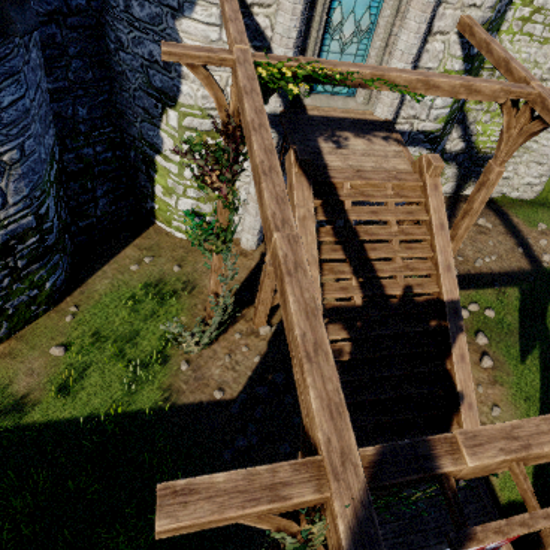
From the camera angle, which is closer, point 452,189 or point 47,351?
point 47,351

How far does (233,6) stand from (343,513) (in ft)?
26.6

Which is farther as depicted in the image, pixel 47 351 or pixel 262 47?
pixel 47 351

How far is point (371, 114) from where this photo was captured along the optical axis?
469 inches

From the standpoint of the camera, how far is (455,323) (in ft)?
31.3

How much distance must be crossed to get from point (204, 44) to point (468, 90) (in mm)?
5887

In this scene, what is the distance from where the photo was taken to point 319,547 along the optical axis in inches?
149

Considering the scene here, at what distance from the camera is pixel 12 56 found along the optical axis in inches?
327

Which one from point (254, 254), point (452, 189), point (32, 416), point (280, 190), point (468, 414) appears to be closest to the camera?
point (280, 190)

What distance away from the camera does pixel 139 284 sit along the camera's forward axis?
13.6 metres

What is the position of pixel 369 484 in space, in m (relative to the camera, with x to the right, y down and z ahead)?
(0.66, 1.38, 3.35)

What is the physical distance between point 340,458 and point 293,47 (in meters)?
9.09

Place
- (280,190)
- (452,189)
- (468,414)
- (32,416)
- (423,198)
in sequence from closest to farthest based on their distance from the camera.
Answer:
1. (280,190)
2. (468,414)
3. (423,198)
4. (32,416)
5. (452,189)

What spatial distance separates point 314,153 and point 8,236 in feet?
21.4

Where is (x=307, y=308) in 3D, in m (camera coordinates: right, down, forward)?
(0.30, 0.27, 4.15)

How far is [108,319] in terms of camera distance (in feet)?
42.8

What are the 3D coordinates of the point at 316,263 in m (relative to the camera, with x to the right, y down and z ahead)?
(0.82, -0.25, 9.12)

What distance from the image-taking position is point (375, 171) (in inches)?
403

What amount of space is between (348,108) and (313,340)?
9411 millimetres

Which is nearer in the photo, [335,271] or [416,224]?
[335,271]

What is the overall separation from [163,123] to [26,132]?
146 inches

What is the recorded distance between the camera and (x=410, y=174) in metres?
10.3

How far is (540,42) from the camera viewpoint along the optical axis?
1487 cm
